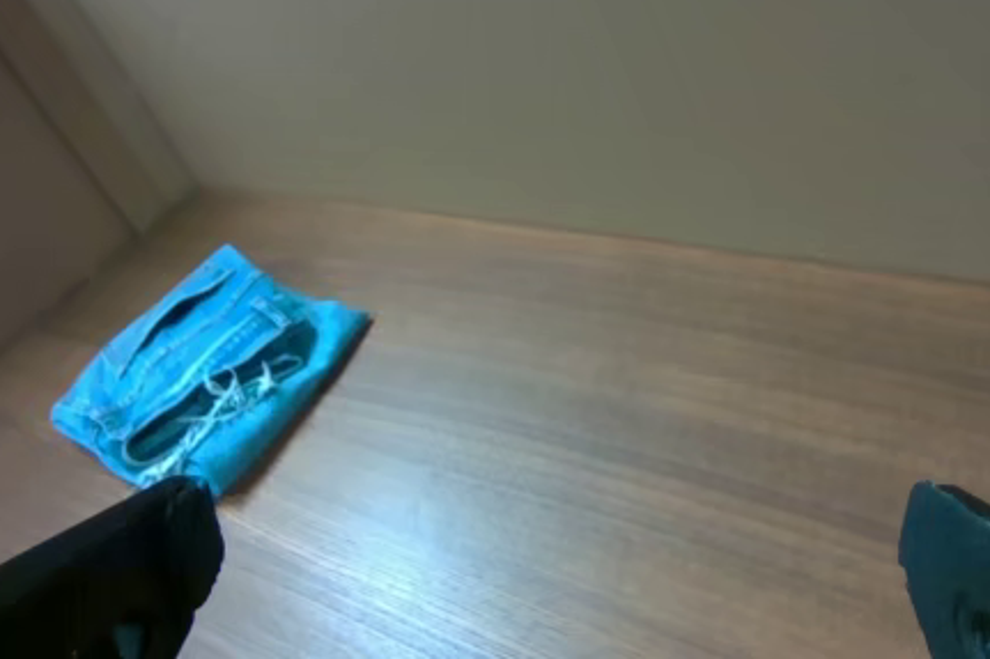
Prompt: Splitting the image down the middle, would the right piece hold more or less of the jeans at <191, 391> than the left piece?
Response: less

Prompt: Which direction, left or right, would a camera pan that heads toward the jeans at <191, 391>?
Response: left

